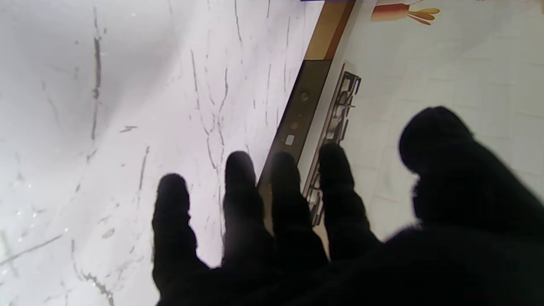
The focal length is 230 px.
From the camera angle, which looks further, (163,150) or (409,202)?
(409,202)

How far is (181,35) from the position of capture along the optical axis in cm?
22.2

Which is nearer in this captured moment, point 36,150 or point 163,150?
point 36,150

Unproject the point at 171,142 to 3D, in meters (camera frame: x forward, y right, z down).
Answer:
(0.239, -0.104, -0.011)

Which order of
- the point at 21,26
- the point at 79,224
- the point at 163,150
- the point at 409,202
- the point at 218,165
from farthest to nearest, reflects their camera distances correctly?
the point at 409,202, the point at 218,165, the point at 163,150, the point at 79,224, the point at 21,26

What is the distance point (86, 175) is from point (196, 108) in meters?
0.133

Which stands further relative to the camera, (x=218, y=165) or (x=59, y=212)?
(x=218, y=165)

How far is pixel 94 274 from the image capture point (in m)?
0.183

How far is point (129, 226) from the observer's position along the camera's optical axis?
210 millimetres

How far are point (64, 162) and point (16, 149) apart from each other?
26 mm

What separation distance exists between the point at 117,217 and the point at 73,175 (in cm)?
5.6

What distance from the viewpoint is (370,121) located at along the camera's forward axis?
1.961 feet

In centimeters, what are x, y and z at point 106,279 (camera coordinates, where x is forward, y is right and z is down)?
(19.7, -14.3, 11.0)

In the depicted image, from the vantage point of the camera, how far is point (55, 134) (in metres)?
0.138

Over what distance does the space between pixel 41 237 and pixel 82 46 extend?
124 mm

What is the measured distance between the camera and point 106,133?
171 mm

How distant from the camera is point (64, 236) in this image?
0.511ft

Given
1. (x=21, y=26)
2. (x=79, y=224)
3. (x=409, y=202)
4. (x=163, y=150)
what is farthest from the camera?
(x=409, y=202)

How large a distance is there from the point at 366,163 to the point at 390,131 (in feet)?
0.337

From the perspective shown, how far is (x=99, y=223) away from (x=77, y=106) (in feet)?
0.302

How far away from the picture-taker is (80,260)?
0.171 meters

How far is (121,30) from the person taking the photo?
16.5 centimetres

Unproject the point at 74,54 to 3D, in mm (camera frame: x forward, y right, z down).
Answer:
(140, -122, -61)
